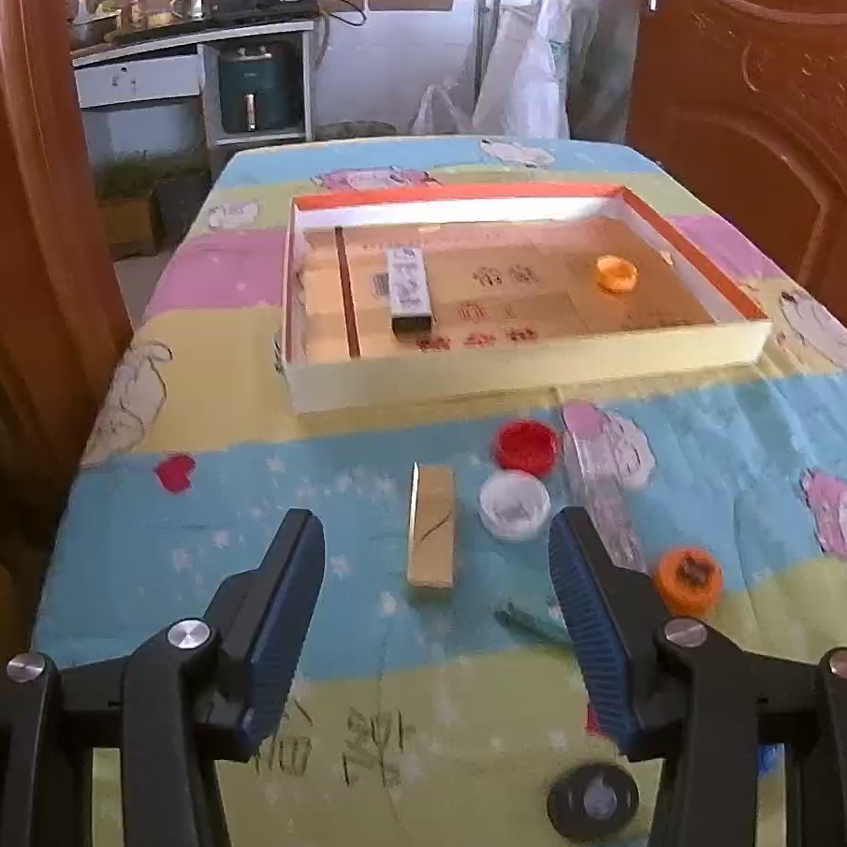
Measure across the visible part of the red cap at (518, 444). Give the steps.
Real size ≈ 3.1 cm
Edges: (494, 438), (556, 454)
Apparent size = √((556 - 494)² + (454 - 438)²) = 64 px
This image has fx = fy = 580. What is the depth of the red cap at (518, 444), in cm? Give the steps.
Distance from the camera = focal length × real size / apparent size = 580 × 3.1 / 64 = 28.1 cm
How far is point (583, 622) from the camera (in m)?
0.09
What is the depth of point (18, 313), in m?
0.22
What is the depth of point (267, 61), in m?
1.55
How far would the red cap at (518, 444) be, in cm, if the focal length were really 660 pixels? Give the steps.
Distance from the camera = focal length × real size / apparent size = 660 × 3.1 / 64 = 32.0 cm
